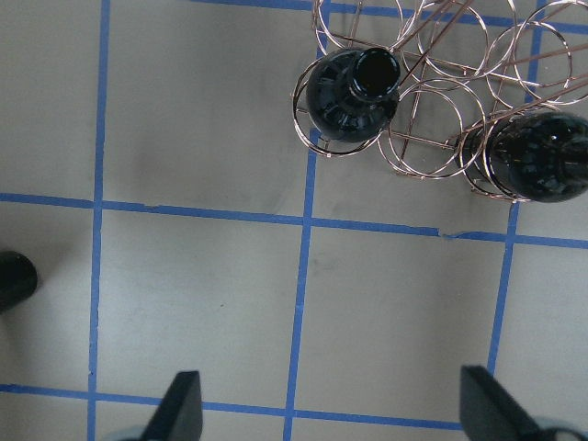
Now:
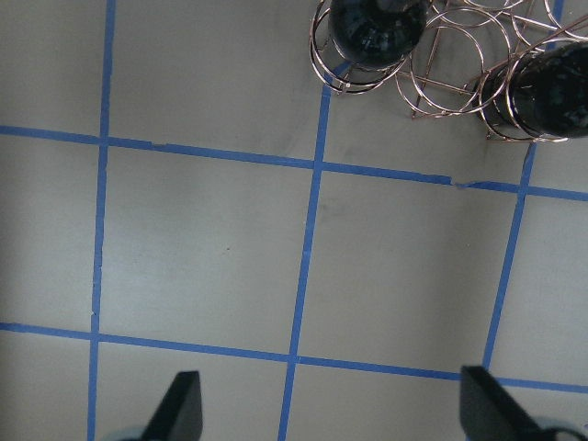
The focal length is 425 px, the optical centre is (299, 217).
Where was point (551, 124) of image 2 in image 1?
[526, 189]
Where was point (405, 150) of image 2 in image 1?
[392, 204]
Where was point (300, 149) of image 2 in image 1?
[289, 206]
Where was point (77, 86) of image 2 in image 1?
[72, 154]
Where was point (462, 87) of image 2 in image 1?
[444, 143]
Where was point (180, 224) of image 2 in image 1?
[174, 283]
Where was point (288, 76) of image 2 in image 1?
[274, 138]
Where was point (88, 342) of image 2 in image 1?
[86, 401]
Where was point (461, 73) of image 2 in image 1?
[442, 129]
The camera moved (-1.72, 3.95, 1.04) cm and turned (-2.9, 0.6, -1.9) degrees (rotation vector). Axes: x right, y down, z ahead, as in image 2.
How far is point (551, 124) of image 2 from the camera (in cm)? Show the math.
In image 1: (526, 189)
Lens distortion: small
Without the rotation = (526, 189) rotated by (2.9, -0.6, 1.9) degrees = (522, 175)
Disparity in y = 175 − 124 = 51 px
Pixels from centre = 175 − 217 = -42 px
Depth = (focal length × move down − pixels from centre × move ahead) / disparity = (425 × 3.95 − (-42) × 1.04) / 51 = (1678.75 − (-43.68)) / 51 = 1722.43 / 51 = 33.8 cm
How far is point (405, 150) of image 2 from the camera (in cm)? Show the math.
In image 1: (392, 204)
Lens distortion: small
Without the rotation = (392, 204) rotated by (2.9, -0.6, 1.9) degrees = (388, 185)
Disparity in y = 185 − 150 = 35 px
Pixels from centre = 185 − 217 = -32 px
Depth = (focal length × move down − pixels from centre × move ahead) / disparity = (425 × 3.95 − (-32) × 1.04) / 35 = (1678.75 − (-33.28)) / 35 = 1712.03 / 35 = 48.9 cm
